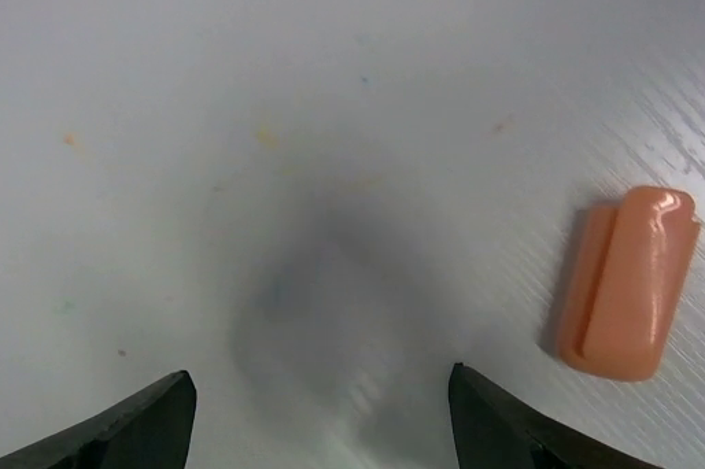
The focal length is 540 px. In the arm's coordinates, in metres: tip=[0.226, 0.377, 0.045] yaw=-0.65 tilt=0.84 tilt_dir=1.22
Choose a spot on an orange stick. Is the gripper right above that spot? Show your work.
Orange stick: at (627, 283)
Where the gripper would land: (335, 372)
Offset right in the picture: about 0.076 m
Offset up in the picture: about 0.027 m
Picture right, in the arm's axes = (cos(yaw), sin(yaw)) = (cos(-0.65), sin(-0.65)) = (0.796, -0.605)
Picture up, in the arm's axes = (-sin(yaw), cos(yaw)) = (0.605, 0.796)
Move = offset right * picture right + offset up * picture up = 0.076 * (0.796, -0.605) + 0.027 * (0.605, 0.796) = (0.077, -0.024) m
Target = tip + move = (0.226, 0.377) + (0.077, -0.024) = (0.303, 0.353) m
Length of the move = sqrt(0.077^2 + (-0.024)^2) = 0.081 m
Lined up (within 0.02 m)? 0.081 >= 0.02, so no
